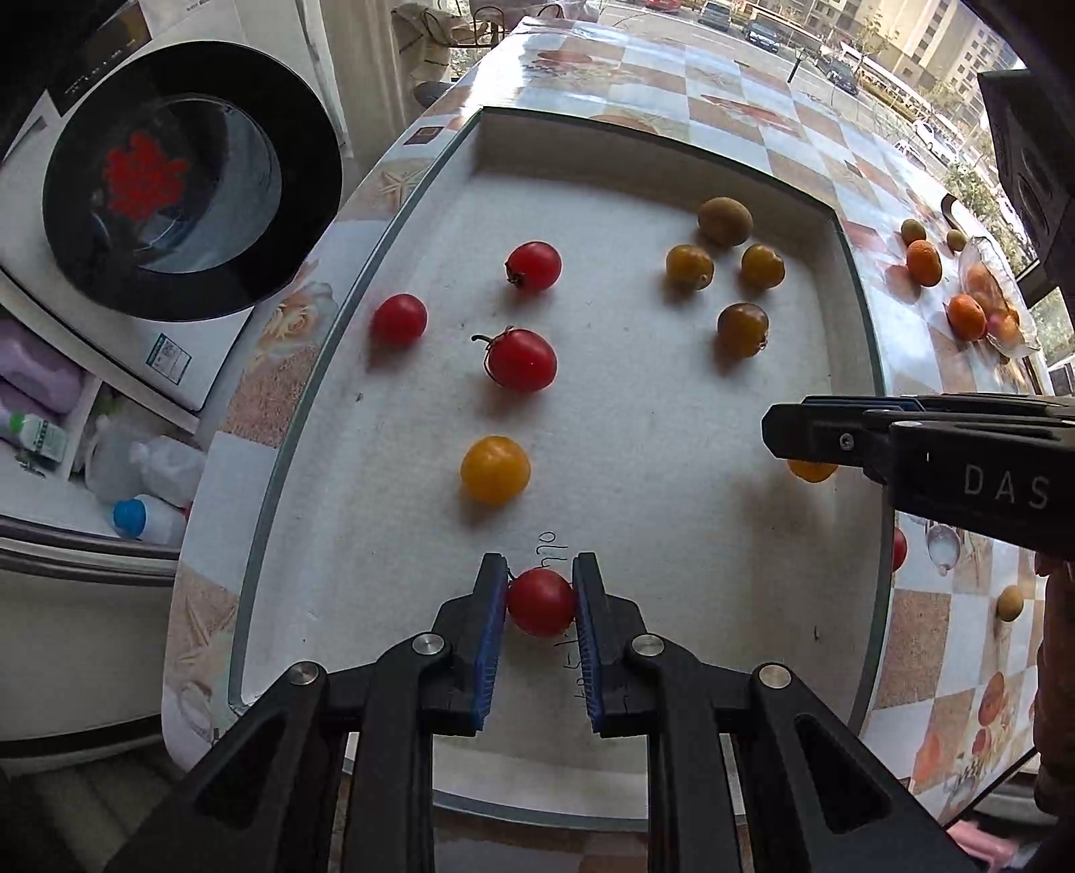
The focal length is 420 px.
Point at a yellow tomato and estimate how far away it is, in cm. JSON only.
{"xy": [494, 471], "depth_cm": 12.5}
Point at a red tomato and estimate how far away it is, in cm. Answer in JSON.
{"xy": [539, 595], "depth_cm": 11.4}
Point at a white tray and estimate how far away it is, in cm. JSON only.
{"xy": [744, 562], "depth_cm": 13.8}
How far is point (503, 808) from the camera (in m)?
0.087
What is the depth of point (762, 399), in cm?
15.7
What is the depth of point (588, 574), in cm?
10.9
